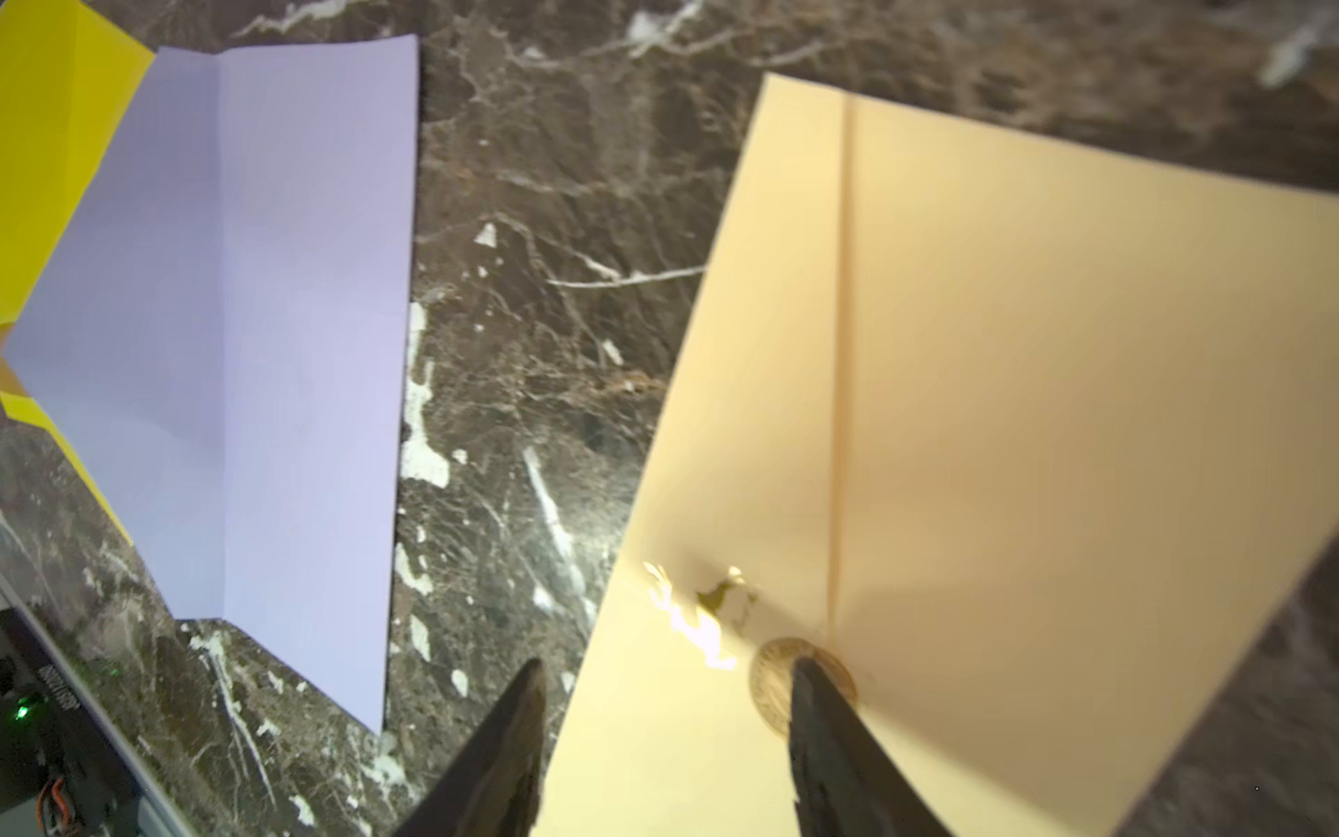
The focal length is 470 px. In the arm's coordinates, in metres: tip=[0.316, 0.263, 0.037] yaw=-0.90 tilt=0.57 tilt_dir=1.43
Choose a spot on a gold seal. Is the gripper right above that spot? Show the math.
Gold seal: pixel (770, 681)
Where the gripper would land: (704, 634)
Gap right in the picture: about 0.017 m
Gap up in the picture: about -0.008 m
Picture right, in the arm's axes = (cos(yaw), sin(yaw)) = (cos(-0.90), sin(-0.90)) = (0.622, -0.783)
Picture up, in the arm's axes = (-sin(yaw), cos(yaw)) = (0.783, 0.622)
Move = gap right * picture right + gap up * picture up = 0.017 * (0.622, -0.783) + (-0.008) * (0.783, 0.622) = (0.004, -0.018) m
New position = tip + move = (0.316, 0.263) + (0.004, -0.018) = (0.320, 0.245) m
Distance to move = sqrt(0.004^2 + (-0.018)^2) = 0.018 m
Lined up (within 0.02 m)? 0.018 < 0.02, so yes
